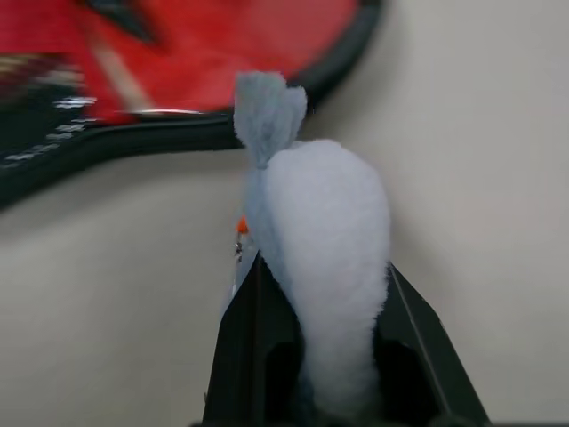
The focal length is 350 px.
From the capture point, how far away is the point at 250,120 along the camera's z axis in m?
0.077

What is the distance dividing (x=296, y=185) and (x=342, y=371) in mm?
34

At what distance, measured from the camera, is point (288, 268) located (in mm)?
64

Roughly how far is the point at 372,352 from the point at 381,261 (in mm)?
16

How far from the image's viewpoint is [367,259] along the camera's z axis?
0.207ft

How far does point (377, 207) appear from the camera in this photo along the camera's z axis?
0.221 ft

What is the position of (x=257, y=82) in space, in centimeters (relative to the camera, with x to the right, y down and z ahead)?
(-0.5, -2.9, 7.6)

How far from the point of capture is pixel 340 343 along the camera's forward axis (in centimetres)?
6.0

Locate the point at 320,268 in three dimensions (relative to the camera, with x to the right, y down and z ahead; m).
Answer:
(0.007, 0.010, 0.061)

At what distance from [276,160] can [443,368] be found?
0.159ft

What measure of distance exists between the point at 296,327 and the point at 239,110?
49 mm

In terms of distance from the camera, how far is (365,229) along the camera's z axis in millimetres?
64

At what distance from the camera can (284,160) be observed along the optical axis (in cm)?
7.2

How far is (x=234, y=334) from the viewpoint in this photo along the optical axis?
0.199 ft

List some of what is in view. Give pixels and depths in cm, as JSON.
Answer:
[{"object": "small grey pouch", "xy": [321, 250], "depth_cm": 6.1}]
